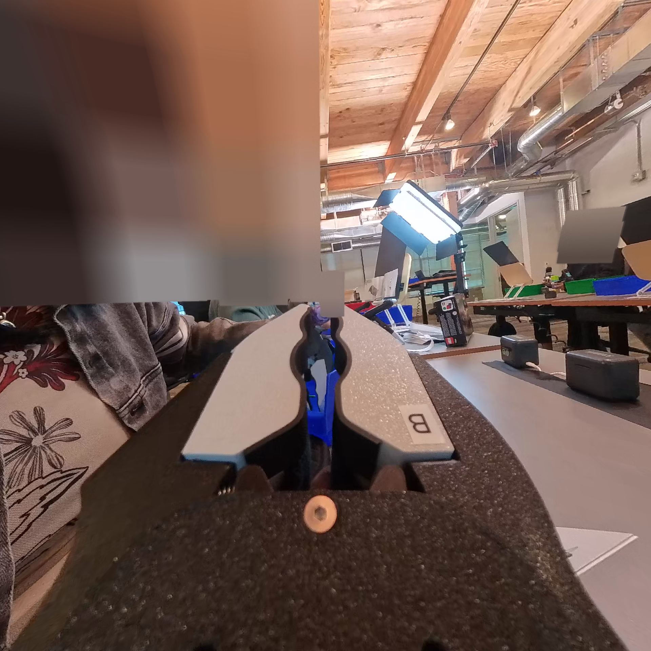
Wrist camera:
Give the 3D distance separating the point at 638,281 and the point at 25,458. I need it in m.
That's roughly 2.53 m.

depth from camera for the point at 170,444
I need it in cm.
I'd say 7 cm.

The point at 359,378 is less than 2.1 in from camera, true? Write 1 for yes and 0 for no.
0

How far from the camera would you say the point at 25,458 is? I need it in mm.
About 205 mm.

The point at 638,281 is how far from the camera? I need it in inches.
Estimated at 63 in.

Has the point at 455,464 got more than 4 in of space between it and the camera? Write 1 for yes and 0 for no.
0

